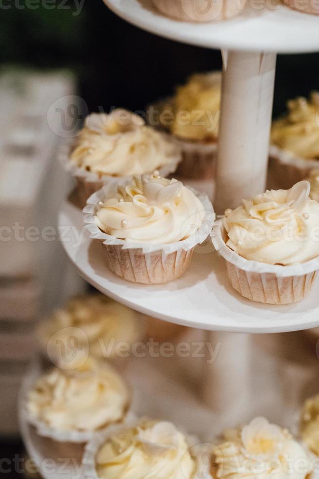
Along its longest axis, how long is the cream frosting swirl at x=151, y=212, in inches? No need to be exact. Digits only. 2
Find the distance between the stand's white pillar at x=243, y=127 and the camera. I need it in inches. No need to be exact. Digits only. 19
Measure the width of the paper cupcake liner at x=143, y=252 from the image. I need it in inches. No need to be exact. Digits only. 2
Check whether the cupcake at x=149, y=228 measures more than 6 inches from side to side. no
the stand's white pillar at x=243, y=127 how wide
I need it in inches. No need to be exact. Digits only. 1
